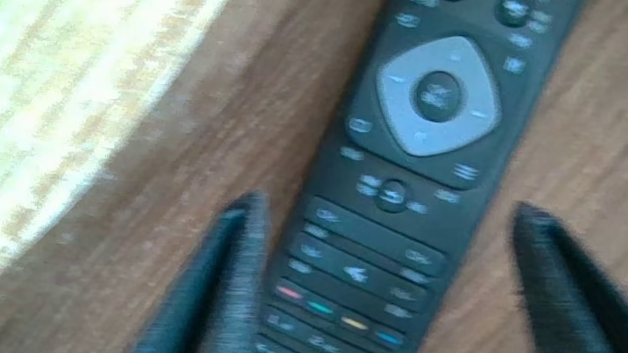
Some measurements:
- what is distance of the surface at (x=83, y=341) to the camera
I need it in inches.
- about 7.3 inches
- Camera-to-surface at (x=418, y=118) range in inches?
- about 6.1 inches
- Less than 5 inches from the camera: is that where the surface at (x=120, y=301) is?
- no
